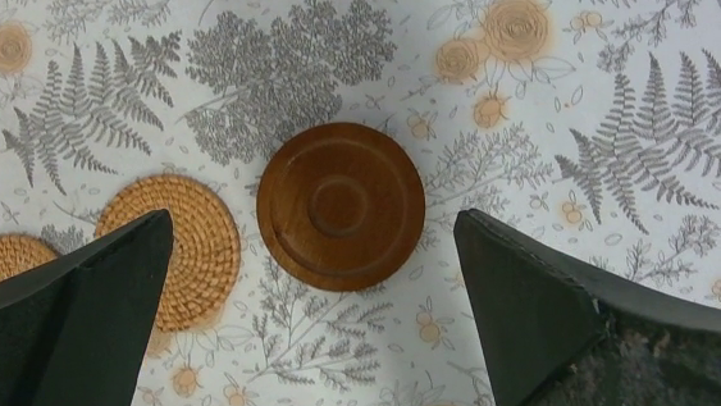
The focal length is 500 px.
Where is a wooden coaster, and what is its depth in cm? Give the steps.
Pixel: (341, 195)
Opposite edges: (341, 123), (341, 290)
Apparent size = 290 - 123 = 167 px
Real size ≈ 10.7 cm
Distance from the camera = focal length · real size / apparent size = 500 · 10.7 / 167 = 32.0 cm
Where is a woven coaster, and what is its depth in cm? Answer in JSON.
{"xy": [5, 256], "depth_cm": 36.0}
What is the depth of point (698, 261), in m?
0.301
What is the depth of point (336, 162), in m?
0.326
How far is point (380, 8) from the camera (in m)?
0.334
